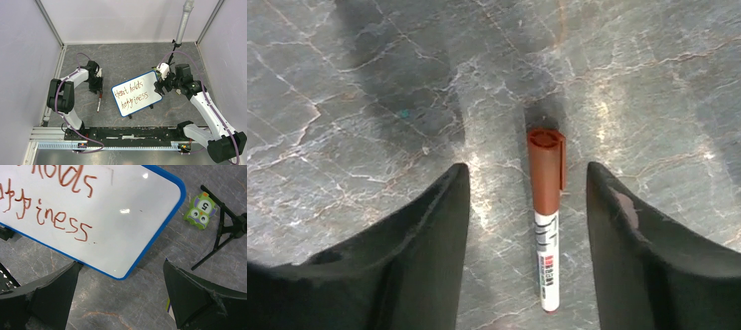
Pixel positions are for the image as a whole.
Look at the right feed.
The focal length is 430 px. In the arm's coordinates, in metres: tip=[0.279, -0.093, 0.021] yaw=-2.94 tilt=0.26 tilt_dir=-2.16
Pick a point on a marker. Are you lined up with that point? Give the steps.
Marker: pixel (547, 227)
Where the gripper would land: (520, 146)
Error right in the picture: about 0.009 m
Error up in the picture: about -0.043 m
Picture right, in the arm's axes = (cos(yaw), sin(yaw)) = (cos(-2.94), sin(-2.94)) = (-0.980, -0.200)
Picture up, in the arm's axes = (-sin(yaw), cos(yaw)) = (0.200, -0.980)
Move = error right * picture right + error up * picture up = 0.009 * (-0.980, -0.200) + (-0.043) * (0.200, -0.980) = (-0.017, 0.040) m
Goal = tip + move = (0.279, -0.093) + (-0.017, 0.040) = (0.262, -0.053) m
Distance to move = sqrt((-0.017)^2 + 0.040^2) = 0.043 m
Lined up (within 0.02 m)? 0.043 >= 0.02, so no
